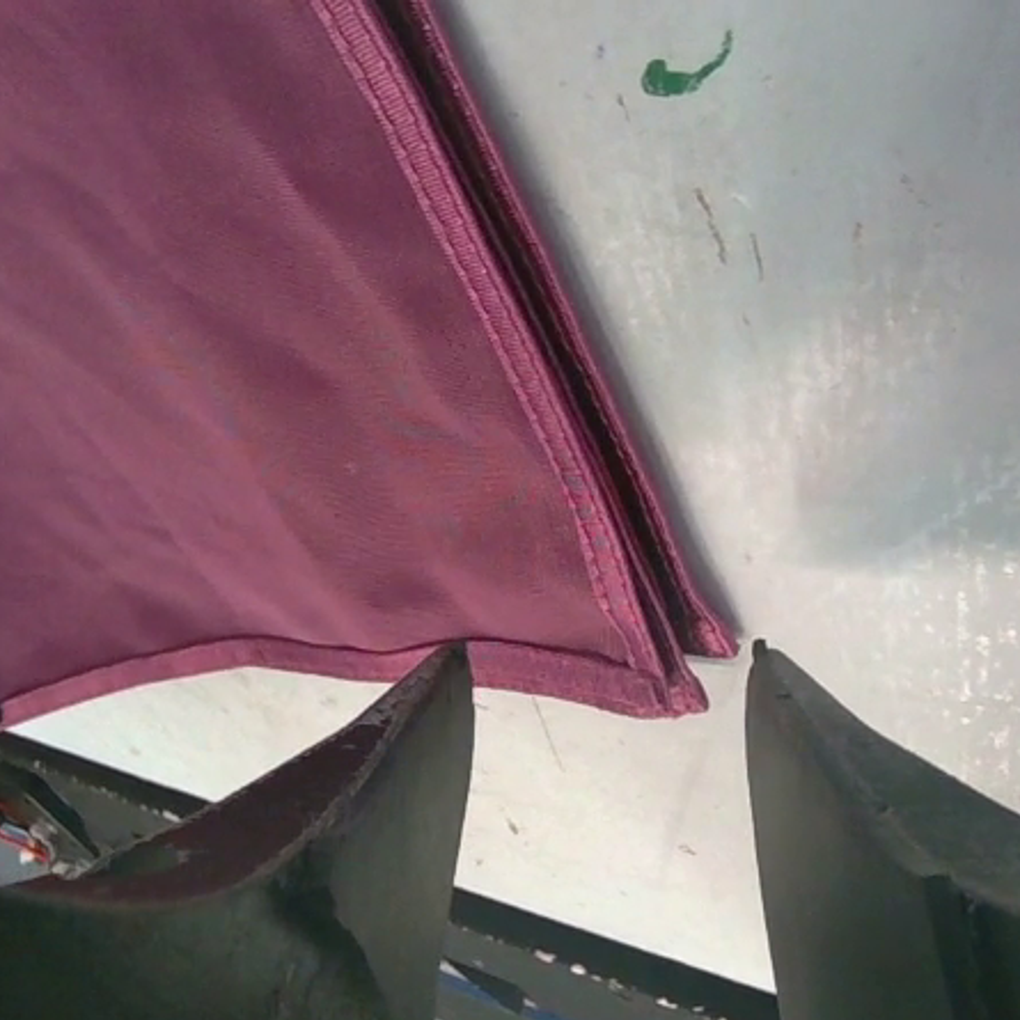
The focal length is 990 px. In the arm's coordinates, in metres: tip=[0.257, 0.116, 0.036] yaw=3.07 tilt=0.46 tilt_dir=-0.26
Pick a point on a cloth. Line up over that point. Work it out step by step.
Cloth: pixel (106, 315)
Where the gripper would land: (671, 558)
Offset right in the image: about -0.113 m
Offset up in the image: about 0.018 m
Image right, in the arm's axes = (cos(yaw), sin(yaw)) = (cos(3.07), sin(3.07)) = (-0.997, 0.072)
Image up, in the arm's axes = (-sin(yaw), cos(yaw)) = (-0.072, -0.997)
Move = offset right * image right + offset up * image up = -0.113 * (-0.997, 0.072) + 0.018 * (-0.072, -0.997) = (0.111, -0.026) m
New position = tip + move = (0.257, 0.116) + (0.111, -0.026) = (0.368, 0.090) m
Length of the move = sqrt(0.111^2 + (-0.026)^2) = 0.114 m
Lined up before the move (within 0.02 m)? 0.114 >= 0.02, so no
